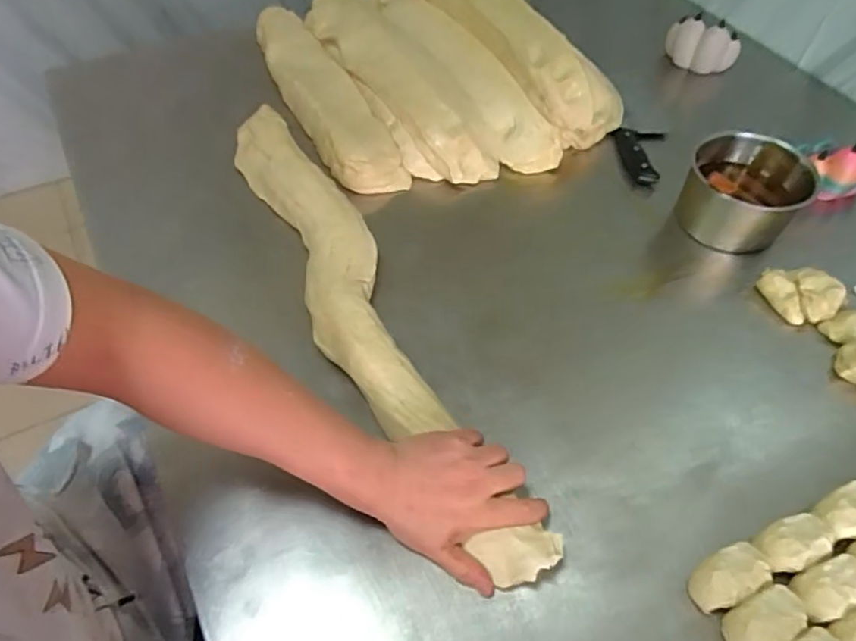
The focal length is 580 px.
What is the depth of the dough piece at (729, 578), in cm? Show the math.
Edges: (691, 600), (762, 554)
Actual size ≈ 7.6 cm
Size in pixels = sqrt((762 - 691)^2 + (600 - 554)^2) = 85 px
Depth = focal length * actual size / size in pixels = 580 * 7.6 / 85 = 51.9 cm
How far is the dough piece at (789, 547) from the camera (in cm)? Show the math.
Edges: (765, 560), (827, 524)
Actual size ≈ 6.7 cm
Size in pixels = sqrt((827 - 765)^2 + (560 - 524)^2) = 72 px
Depth = focal length * actual size / size in pixels = 580 * 6.7 / 72 = 54.0 cm
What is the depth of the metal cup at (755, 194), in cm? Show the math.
Edges: (679, 193), (816, 193)
Actual size ≈ 19.0 cm
Size in pixels = 816 - 679 = 137 px
Depth = focal length * actual size / size in pixels = 580 * 19.0 / 137 = 80.4 cm
